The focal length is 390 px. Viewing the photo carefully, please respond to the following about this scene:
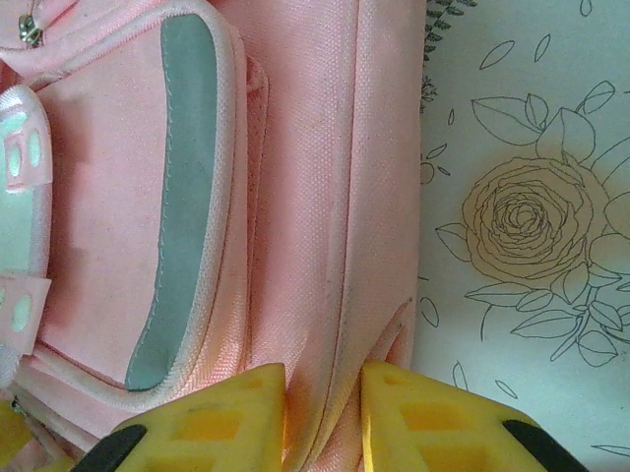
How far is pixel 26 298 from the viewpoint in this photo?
0.470 feet

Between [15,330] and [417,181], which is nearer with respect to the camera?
[417,181]

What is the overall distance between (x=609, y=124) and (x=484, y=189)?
0.038 meters

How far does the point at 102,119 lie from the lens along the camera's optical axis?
0.448ft

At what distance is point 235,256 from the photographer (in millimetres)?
101

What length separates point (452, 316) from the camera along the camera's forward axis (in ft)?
0.424

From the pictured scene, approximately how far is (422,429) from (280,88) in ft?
0.289

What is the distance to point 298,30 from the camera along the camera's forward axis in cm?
10.0

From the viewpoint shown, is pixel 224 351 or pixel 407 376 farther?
pixel 224 351

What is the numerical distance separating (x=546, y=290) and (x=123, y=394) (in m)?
0.130

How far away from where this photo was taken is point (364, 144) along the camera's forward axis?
3.56 inches

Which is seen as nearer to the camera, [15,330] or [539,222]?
[539,222]

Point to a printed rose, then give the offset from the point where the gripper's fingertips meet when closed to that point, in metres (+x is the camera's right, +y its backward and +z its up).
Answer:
[532,216], offset (0.066, -0.026, 0.041)

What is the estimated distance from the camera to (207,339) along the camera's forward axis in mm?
99

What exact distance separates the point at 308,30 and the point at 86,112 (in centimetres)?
9.5

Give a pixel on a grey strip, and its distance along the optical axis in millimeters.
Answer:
[183,197], 105 millimeters

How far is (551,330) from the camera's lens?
113 millimetres

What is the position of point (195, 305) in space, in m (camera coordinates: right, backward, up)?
(-0.031, -0.098, -0.018)

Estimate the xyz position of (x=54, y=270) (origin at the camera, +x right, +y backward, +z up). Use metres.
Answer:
(-0.104, -0.150, -0.014)
